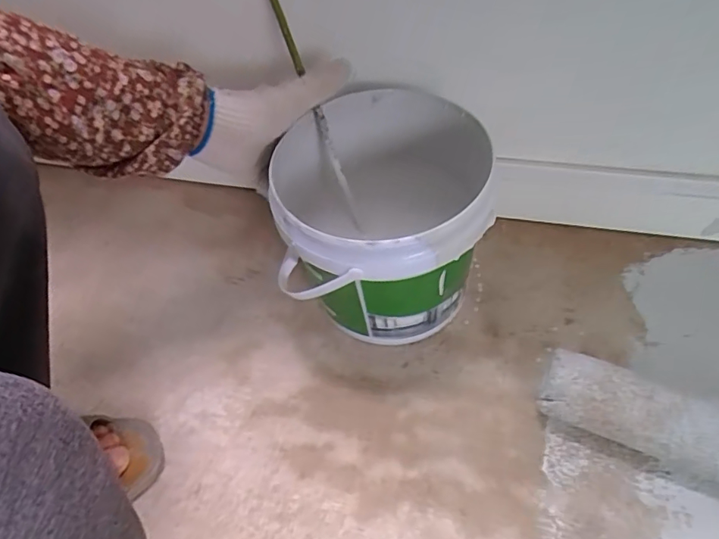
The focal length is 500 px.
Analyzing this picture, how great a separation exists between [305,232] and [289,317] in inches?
7.28

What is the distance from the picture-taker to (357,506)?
45.0 centimetres

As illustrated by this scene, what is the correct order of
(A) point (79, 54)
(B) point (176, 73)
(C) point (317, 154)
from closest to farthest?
1. (A) point (79, 54)
2. (B) point (176, 73)
3. (C) point (317, 154)

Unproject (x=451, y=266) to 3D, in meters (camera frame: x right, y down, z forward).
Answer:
(0.080, -0.002, 0.441)

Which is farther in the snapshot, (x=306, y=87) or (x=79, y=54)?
(x=306, y=87)

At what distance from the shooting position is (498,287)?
0.561 m

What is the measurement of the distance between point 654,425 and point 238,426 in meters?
0.371

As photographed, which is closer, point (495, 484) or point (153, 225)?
point (495, 484)

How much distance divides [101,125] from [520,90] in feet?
1.075

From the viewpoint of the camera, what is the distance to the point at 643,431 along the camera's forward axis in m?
0.414

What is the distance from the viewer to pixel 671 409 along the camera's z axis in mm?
410

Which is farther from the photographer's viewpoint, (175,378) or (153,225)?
(153,225)

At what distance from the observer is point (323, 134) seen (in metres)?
0.486

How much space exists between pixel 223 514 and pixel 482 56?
1.431 ft

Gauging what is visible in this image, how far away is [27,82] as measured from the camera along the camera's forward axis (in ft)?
1.079

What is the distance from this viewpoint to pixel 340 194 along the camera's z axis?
0.516m

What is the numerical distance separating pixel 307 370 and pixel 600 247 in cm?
35.6

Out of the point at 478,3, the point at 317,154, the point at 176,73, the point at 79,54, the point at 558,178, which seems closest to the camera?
the point at 478,3

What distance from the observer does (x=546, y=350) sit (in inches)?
20.19

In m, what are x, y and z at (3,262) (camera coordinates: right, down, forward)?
(-0.207, -0.004, 0.292)

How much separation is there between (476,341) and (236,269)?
292mm

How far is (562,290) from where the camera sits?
549 millimetres

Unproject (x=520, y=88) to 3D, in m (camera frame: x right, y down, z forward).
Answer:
(0.132, -0.147, 0.413)
